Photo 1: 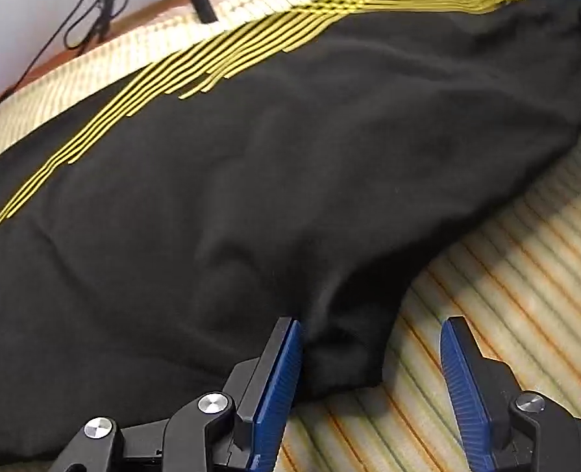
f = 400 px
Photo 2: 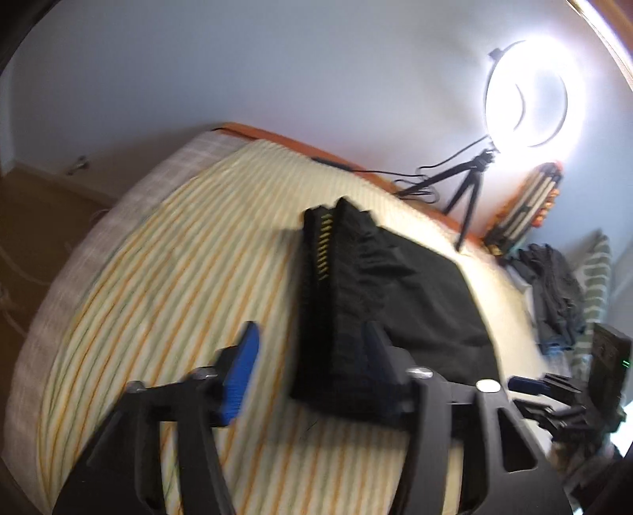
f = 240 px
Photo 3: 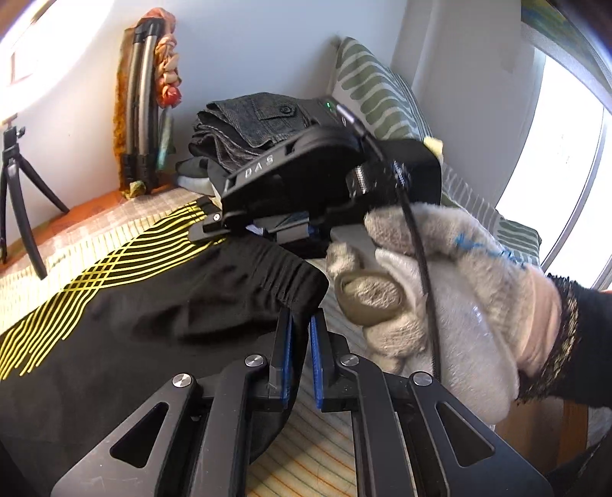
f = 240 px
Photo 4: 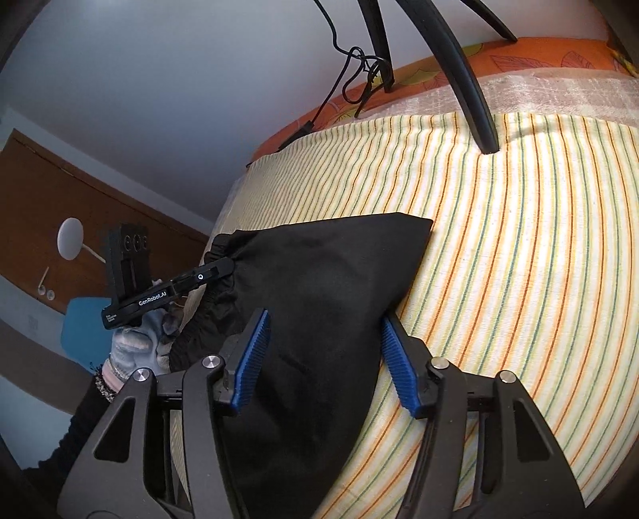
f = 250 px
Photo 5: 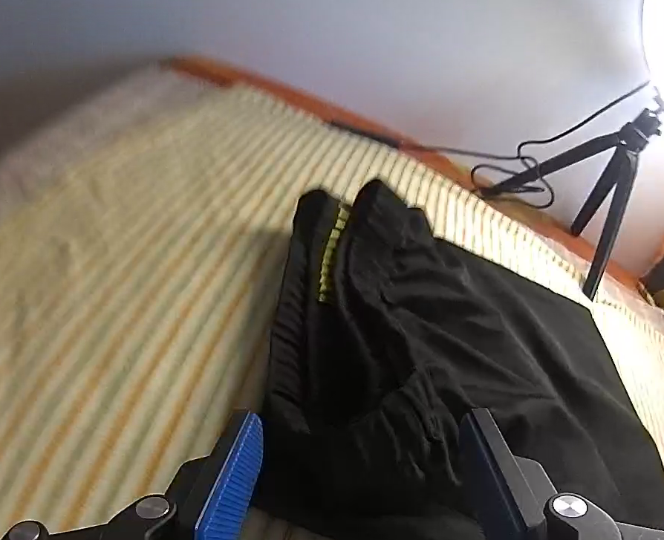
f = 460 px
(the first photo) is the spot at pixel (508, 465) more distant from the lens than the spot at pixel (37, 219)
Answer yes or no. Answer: no
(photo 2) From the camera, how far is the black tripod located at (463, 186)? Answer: 381 millimetres
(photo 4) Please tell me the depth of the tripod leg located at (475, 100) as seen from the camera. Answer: 101 millimetres
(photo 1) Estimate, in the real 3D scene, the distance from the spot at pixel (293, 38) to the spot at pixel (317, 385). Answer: 203 millimetres
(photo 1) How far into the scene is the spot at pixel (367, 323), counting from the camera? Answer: 116 millimetres
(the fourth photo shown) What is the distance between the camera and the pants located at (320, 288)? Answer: 148 millimetres
